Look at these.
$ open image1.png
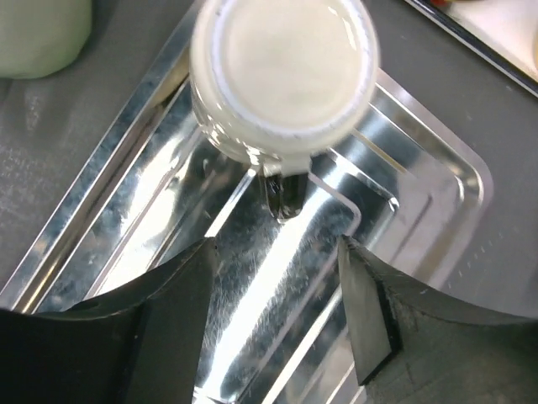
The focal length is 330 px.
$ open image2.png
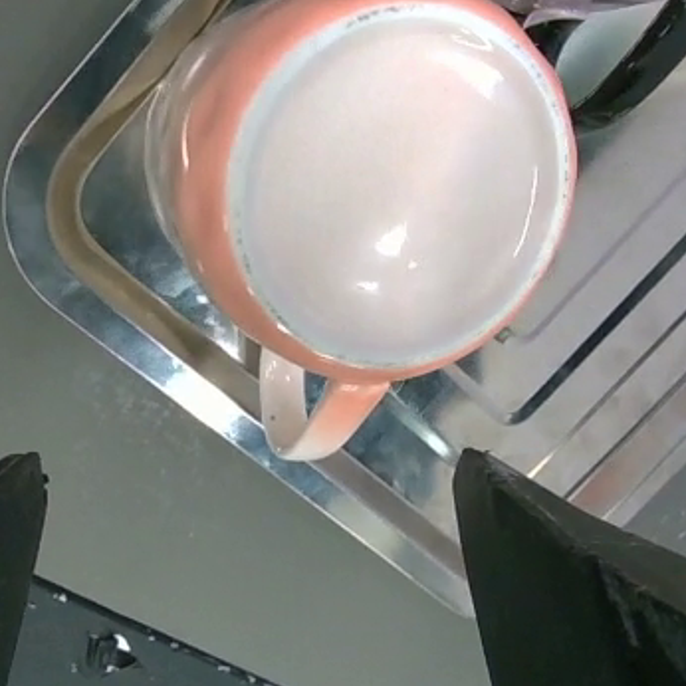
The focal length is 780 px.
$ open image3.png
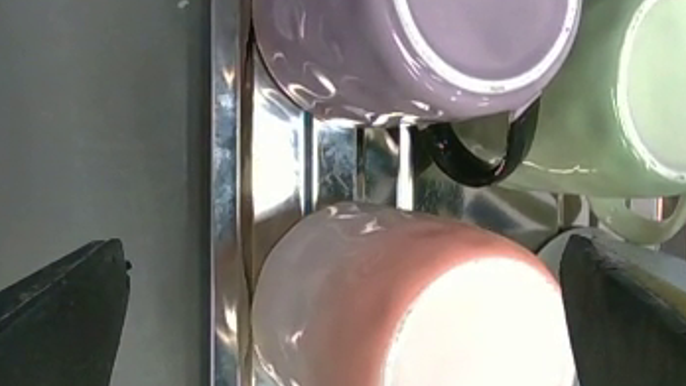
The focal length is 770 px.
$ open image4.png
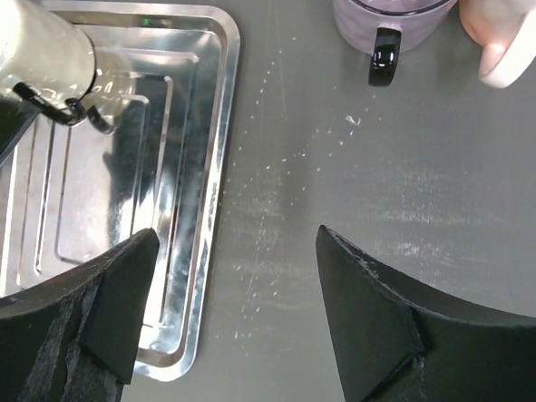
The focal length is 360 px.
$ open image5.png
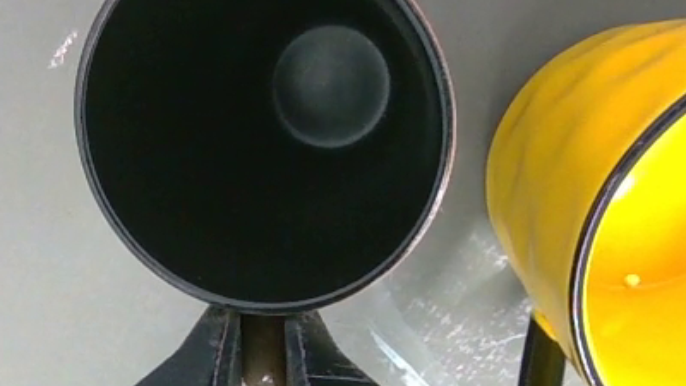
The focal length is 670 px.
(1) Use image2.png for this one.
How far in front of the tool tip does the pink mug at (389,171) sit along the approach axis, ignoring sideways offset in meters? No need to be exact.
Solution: around 0.04 m
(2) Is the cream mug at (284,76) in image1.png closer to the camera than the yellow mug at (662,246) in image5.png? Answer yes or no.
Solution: yes
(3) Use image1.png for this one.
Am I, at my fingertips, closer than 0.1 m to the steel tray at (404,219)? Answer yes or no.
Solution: no
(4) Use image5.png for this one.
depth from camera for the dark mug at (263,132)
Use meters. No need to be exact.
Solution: around 0.18 m
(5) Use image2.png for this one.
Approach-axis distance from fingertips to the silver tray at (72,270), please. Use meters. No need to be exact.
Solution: around 0.08 m
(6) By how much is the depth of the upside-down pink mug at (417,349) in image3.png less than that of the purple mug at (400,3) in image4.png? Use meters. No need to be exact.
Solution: 0.07 m
